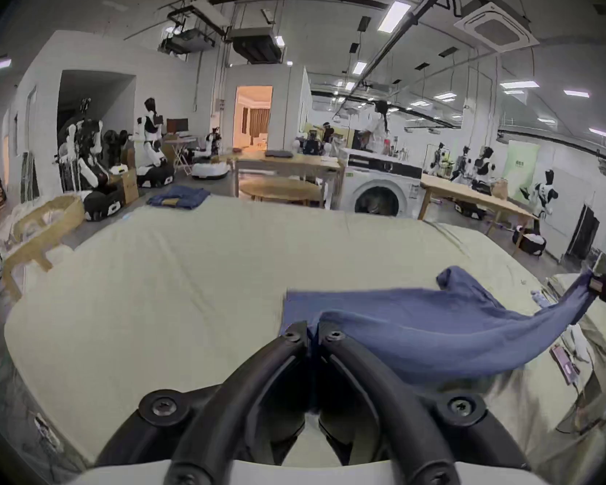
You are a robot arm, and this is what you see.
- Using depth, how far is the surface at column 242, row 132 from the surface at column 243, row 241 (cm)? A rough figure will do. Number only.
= 671
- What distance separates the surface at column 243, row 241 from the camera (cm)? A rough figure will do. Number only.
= 66
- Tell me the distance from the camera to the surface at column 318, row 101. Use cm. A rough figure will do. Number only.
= 689
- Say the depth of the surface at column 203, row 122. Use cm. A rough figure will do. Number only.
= 472
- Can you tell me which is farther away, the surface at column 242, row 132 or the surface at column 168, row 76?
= surface at column 242, row 132
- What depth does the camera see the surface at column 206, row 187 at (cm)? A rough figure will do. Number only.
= 316
